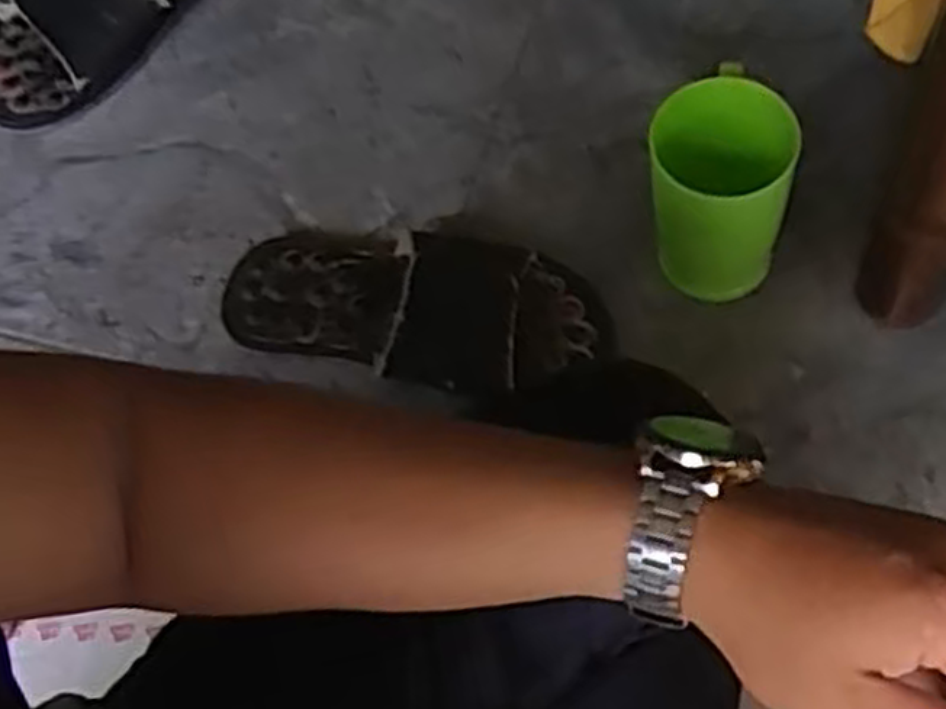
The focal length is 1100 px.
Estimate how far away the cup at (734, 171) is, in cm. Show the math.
Opposite edges: (724, 66), (724, 304)
Actual size ~ 15.5 cm
Apparent size = 304 - 66 = 238 px
Distance from the camera = focal length * actual size / apparent size = 1100 * 15.5 / 238 = 71.6 cm
